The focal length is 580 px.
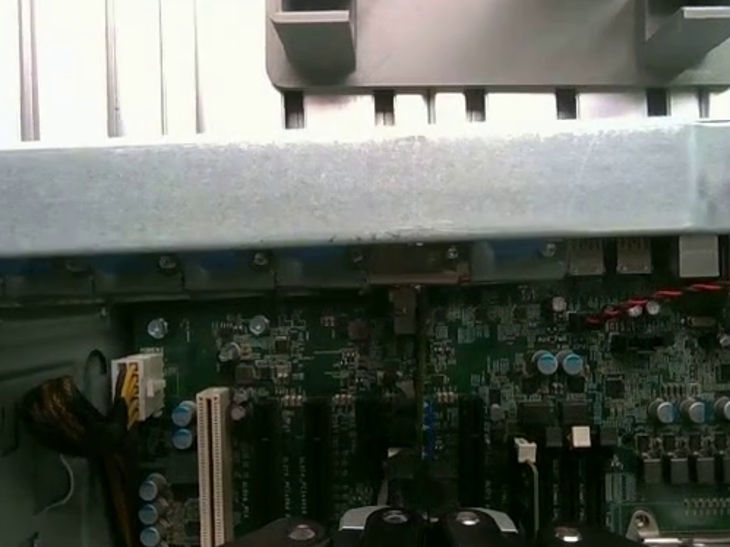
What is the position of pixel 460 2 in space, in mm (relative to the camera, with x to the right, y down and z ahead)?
(41, -118, 252)

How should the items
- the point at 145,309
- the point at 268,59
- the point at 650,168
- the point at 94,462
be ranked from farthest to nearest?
the point at 268,59, the point at 145,309, the point at 94,462, the point at 650,168

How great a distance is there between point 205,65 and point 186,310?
0.11m

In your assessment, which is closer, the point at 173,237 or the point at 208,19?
the point at 173,237

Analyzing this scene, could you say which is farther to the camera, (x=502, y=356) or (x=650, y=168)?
(x=502, y=356)

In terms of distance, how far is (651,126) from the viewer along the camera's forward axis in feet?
0.27

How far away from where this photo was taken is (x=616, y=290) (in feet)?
0.74

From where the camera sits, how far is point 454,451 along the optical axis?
227 millimetres

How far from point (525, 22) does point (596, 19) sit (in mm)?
31

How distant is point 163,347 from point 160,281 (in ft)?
0.39

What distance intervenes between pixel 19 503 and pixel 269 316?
104 mm

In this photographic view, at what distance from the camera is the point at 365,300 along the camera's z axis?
23.2 centimetres

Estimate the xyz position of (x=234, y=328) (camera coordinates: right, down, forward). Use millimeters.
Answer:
(-53, 22, 234)

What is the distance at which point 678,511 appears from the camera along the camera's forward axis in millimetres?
223

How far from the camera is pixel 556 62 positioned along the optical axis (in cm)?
25.0

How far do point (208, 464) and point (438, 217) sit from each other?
0.17m

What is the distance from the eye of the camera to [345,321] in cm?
23.1

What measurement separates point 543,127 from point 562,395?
0.558ft

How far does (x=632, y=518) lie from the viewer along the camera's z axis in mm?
222

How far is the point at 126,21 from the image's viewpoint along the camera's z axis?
0.857 feet

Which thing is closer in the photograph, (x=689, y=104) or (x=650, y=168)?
(x=650, y=168)

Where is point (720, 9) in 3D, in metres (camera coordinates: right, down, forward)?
(0.129, -0.096, 0.208)

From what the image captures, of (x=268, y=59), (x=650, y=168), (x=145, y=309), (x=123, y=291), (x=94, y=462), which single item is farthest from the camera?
(x=268, y=59)
